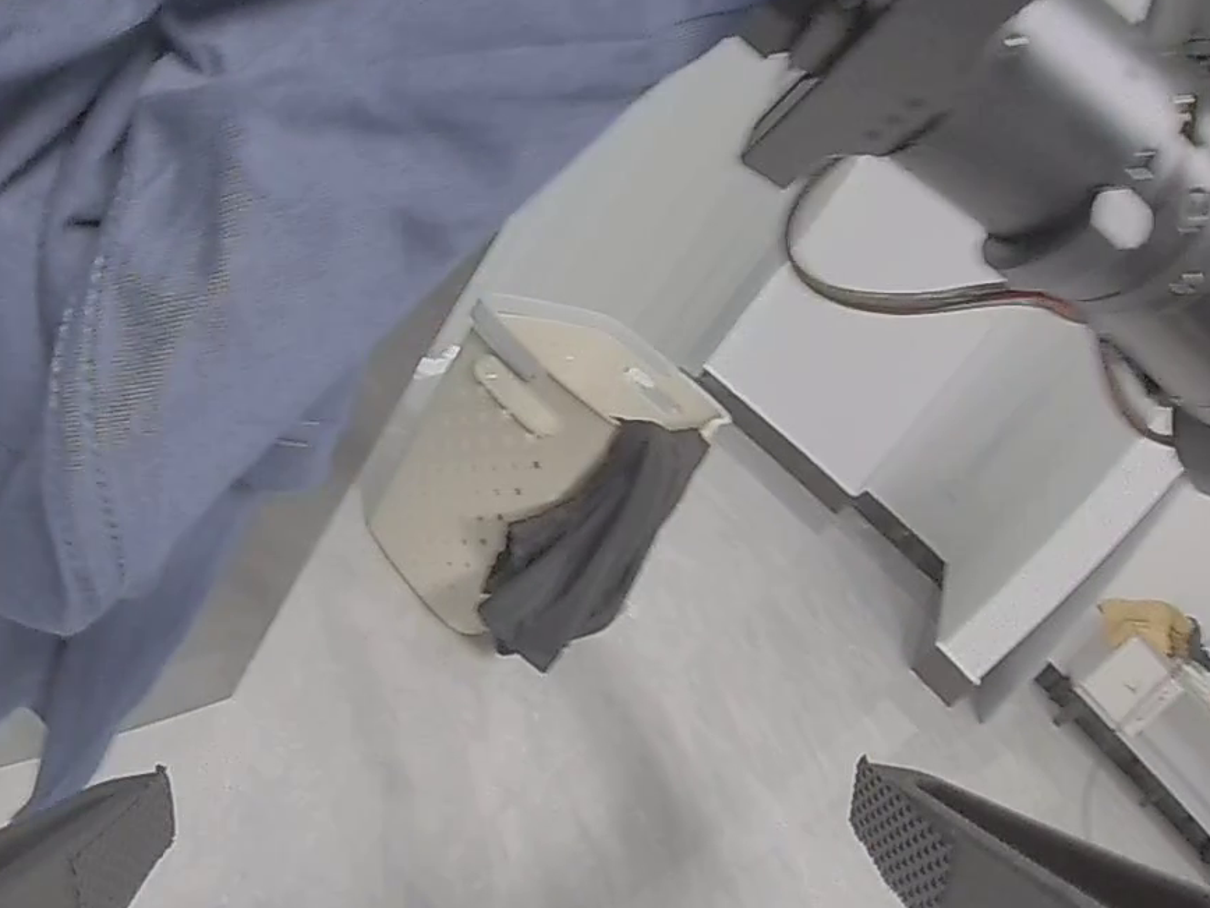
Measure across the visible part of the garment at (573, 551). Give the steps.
Real size ≈ 28.1 cm
Edge pixels: (517, 655), (643, 422)
Size in the image = √((643 − 517)² + (655 − 422)²) = 265 px
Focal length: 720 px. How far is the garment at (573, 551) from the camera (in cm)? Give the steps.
Distance from the camera = focal length × real size ÷ size in the image = 720 × 28.1 ÷ 265 = 76.3 cm
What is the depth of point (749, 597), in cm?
141.8
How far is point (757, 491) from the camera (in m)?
2.022
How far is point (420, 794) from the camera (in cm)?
64.7
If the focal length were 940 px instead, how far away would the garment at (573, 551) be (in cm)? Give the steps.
Distance from the camera = focal length × real size ÷ size in the image = 940 × 28.1 ÷ 265 = 99.7 cm
